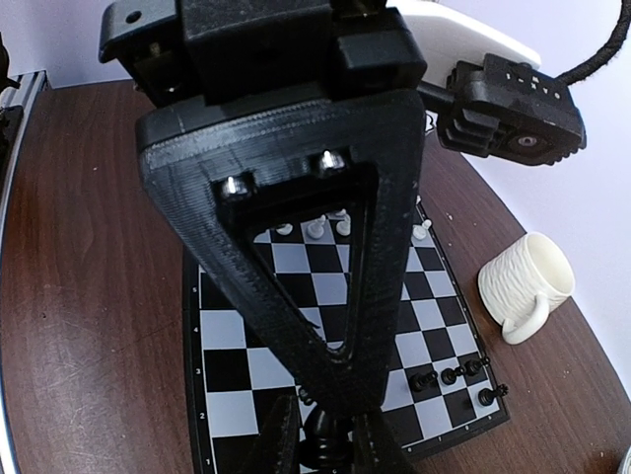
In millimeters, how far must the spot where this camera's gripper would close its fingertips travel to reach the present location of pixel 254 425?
135

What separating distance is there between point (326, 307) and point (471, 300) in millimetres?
192

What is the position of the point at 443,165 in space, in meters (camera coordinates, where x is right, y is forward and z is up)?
(0.210, 0.537, 0.117)

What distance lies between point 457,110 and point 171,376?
0.24 m

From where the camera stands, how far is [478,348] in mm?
297

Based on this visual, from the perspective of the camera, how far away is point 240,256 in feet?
0.23

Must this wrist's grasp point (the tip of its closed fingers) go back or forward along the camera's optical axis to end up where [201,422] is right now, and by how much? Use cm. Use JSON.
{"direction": "forward", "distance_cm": 9.4}

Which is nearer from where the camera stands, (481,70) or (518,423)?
(481,70)

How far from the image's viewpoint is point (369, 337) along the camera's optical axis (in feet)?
0.25

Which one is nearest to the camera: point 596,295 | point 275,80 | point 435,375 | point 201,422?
point 275,80

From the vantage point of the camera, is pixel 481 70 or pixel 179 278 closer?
pixel 481 70

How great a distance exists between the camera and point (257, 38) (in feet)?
0.16

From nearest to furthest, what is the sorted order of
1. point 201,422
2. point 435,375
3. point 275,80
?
point 275,80
point 201,422
point 435,375

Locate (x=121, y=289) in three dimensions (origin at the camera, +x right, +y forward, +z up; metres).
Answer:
(-0.161, 0.236, -0.045)

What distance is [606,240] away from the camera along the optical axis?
40.4 cm

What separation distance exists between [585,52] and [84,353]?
0.74 m

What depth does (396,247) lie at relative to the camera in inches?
2.91

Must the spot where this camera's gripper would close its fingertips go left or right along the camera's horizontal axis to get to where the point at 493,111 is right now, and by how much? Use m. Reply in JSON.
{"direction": "right", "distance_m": 0.052}

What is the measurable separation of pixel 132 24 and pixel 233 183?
0.126 feet

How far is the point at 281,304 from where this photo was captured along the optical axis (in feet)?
0.24

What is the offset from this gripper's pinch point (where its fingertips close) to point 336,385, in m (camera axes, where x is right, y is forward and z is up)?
(0.002, -0.015, 0.017)

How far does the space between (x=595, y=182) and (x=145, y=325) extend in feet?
2.06

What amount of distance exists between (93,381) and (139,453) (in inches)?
2.41

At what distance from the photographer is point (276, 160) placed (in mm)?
66

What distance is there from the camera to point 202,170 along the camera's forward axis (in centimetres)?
6.2

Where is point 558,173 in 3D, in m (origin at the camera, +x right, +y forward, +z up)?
(0.405, 0.463, 0.103)

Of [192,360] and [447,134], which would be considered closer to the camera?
[447,134]
